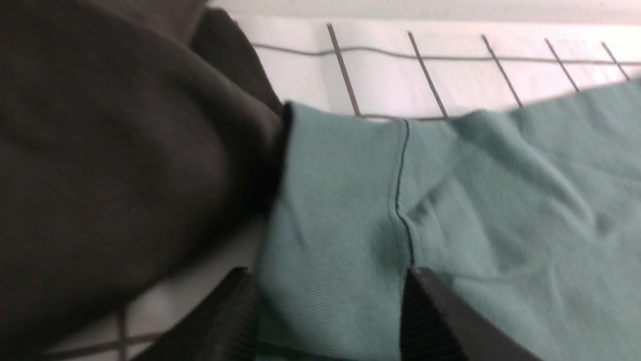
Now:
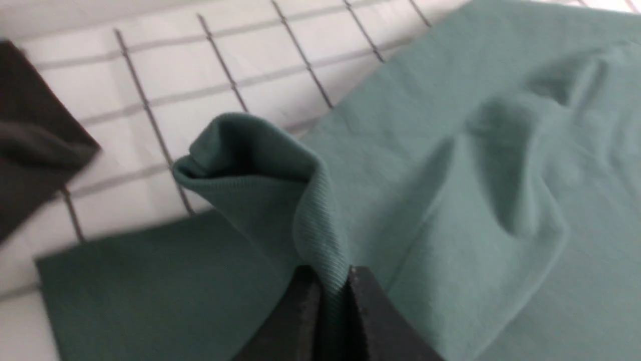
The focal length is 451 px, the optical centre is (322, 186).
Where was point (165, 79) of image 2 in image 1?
[375, 90]
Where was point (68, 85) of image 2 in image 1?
[275, 71]
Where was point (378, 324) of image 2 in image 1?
on the gripper
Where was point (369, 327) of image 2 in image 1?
on the gripper
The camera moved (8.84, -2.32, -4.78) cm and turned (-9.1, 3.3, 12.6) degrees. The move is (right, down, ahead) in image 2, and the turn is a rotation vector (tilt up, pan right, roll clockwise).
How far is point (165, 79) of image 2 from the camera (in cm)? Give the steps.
Same point in image 1: (375, 90)
Lens distortion: small
Corrected for the turn = (375, 90) rotated by (9.1, -3.3, -12.6) degrees = (320, 6)
Disparity in x = 320 - 165 = 155 px
Pixels from centre = 320 - 322 = -2 px
Depth = (focal length × move right - pixels from centre × move ahead) / disparity = (451 × 8.84 - (-2) × (-4.78)) / 155 = (3986.84 - 9.56) / 155 = 3977.28 / 155 = 25.7 cm
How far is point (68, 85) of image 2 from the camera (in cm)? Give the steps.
Same point in image 1: (275, 71)
Lens distortion: small
Corrected for the turn = (275, 71) rotated by (9.1, -3.3, -12.6) degrees = (212, 7)
Disparity in x = 212 - 68 = 144 px
Pixels from centre = 212 - 322 = -110 px
Depth = (focal length × move right - pixels from centre × move ahead) / disparity = (451 × 8.84 - (-110) × (-4.78)) / 144 = (3986.84 - 525.8) / 144 = 3461.04 / 144 = 24.0 cm
